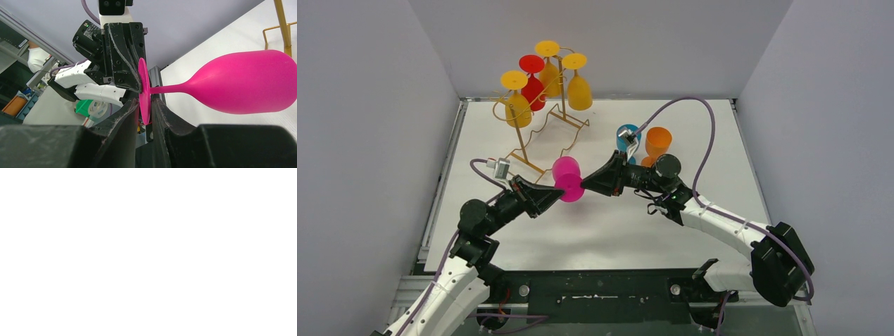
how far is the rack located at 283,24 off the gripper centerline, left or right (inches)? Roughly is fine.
11 inches to the right.
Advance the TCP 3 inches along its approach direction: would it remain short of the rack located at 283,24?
Yes.
